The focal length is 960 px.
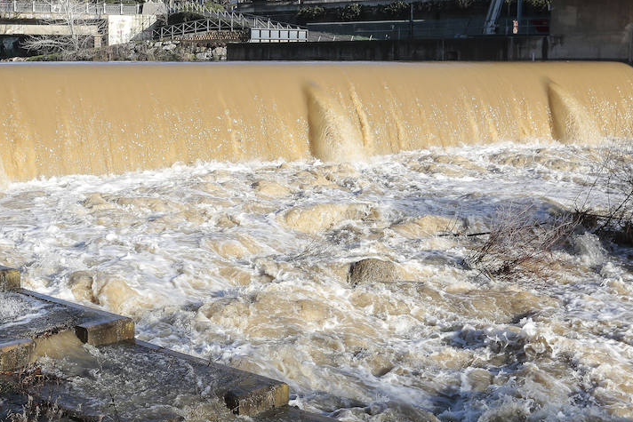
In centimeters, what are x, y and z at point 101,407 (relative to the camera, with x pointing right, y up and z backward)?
(-102, -94, -452)

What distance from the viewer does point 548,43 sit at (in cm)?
3042

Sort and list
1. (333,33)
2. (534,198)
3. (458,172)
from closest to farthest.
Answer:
(534,198) < (458,172) < (333,33)

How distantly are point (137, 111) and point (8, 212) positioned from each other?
13.9 feet

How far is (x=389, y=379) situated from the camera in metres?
7.35

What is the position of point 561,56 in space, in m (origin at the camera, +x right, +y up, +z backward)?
(7.53, 4.79, -30.04)

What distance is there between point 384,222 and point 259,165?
450 cm

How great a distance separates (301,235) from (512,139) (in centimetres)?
1004

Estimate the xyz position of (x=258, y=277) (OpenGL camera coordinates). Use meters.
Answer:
(-0.60, -0.68, -9.74)

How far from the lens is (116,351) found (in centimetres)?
534

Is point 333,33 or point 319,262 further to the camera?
point 333,33

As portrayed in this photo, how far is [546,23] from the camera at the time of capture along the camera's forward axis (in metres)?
38.7

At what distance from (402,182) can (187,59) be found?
33.6m

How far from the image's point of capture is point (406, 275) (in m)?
9.95

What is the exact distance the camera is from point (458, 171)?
53.8 feet

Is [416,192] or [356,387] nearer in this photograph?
[356,387]

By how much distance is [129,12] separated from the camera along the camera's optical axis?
63.3 meters

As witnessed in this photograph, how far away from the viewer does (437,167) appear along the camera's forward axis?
54.3ft

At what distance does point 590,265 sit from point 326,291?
10.9ft

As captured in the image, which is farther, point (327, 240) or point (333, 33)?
point (333, 33)

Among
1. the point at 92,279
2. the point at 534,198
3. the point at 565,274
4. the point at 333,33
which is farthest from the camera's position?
the point at 333,33

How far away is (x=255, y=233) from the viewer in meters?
11.5

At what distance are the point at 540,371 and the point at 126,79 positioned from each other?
10.5m
